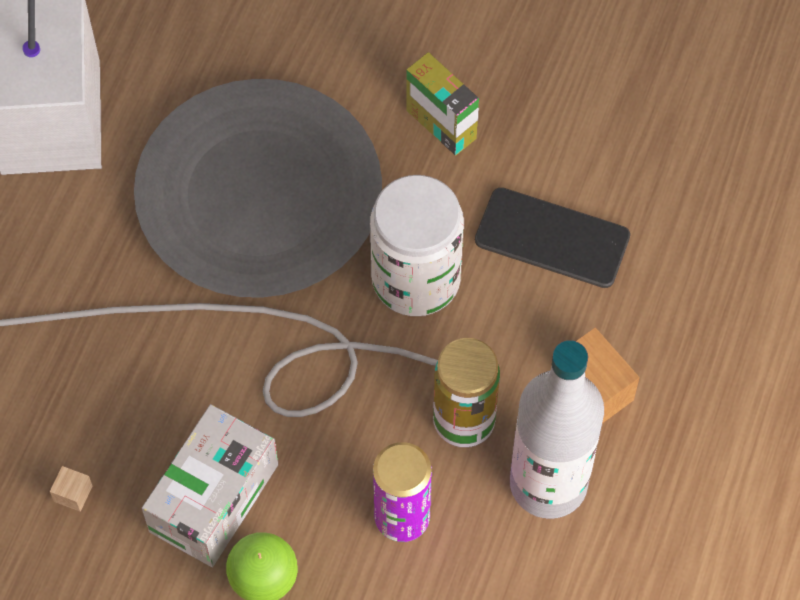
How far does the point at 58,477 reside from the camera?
6.849 feet

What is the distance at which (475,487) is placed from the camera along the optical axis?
2.113 metres

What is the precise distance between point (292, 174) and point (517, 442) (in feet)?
1.404

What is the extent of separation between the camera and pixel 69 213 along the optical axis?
2.241 meters

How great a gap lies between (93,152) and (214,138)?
12.9 cm

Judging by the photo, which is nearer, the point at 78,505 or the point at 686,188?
the point at 78,505

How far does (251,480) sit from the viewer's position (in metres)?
2.055

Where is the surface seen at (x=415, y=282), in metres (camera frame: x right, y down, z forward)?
(0.015, -0.017, 2.114)

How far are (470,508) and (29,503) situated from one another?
0.426 m

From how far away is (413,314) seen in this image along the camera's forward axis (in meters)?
2.181

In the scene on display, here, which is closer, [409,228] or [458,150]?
[409,228]

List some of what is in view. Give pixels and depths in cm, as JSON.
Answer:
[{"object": "phone", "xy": [552, 237], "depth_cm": 222.0}]

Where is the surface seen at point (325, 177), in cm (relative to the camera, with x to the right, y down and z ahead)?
(-7.7, -12.7, 225.4)

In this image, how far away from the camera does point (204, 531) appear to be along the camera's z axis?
202.0 centimetres

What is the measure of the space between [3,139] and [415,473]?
0.566 m

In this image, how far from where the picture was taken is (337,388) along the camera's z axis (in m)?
2.157

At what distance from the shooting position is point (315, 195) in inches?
88.39
